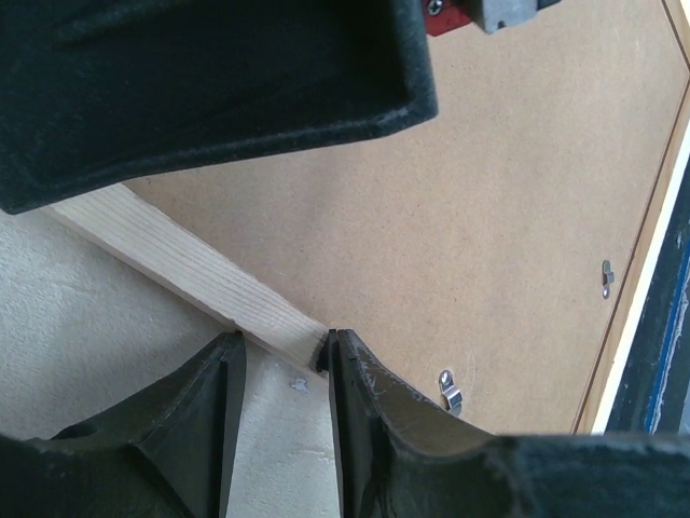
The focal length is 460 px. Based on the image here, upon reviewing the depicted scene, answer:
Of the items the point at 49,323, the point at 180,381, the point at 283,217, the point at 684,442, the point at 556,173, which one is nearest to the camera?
the point at 684,442

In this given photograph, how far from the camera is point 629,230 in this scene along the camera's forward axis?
0.30 meters

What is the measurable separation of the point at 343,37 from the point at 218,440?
0.08 meters

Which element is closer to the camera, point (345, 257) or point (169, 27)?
point (169, 27)

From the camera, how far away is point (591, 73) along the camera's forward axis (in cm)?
26.9

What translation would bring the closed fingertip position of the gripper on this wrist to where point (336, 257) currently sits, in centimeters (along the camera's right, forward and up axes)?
(1.5, 2.0, 2.7)

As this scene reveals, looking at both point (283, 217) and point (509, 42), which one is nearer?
point (283, 217)

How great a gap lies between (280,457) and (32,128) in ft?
0.43

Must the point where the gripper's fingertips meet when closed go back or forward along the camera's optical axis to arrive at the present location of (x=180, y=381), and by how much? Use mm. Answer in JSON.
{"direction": "back", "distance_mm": 52}

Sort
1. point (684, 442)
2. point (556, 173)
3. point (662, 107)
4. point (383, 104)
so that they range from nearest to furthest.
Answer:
1. point (684, 442)
2. point (383, 104)
3. point (556, 173)
4. point (662, 107)

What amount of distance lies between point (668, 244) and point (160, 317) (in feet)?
1.20

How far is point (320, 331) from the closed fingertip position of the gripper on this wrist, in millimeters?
11

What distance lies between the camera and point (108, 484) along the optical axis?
0.05m

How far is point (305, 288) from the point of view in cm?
15.7

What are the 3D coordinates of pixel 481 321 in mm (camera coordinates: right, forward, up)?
(61, 215, -28)

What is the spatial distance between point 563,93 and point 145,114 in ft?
0.80

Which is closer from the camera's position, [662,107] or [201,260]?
[201,260]

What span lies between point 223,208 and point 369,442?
9.2 centimetres

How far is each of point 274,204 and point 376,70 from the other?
0.308 feet

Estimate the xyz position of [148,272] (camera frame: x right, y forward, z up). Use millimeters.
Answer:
(-53, 120, -4)

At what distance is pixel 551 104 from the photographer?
24.6cm

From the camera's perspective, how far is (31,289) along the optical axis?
0.375 ft

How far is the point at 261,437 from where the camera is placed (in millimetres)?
157

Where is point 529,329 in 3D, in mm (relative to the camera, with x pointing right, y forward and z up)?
(92, 238, -35)

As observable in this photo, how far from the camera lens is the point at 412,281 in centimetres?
18.7

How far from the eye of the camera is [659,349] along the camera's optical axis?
0.35m

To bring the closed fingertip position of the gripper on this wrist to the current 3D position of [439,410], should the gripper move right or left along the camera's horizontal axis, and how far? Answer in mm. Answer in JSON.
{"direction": "right", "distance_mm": 35}
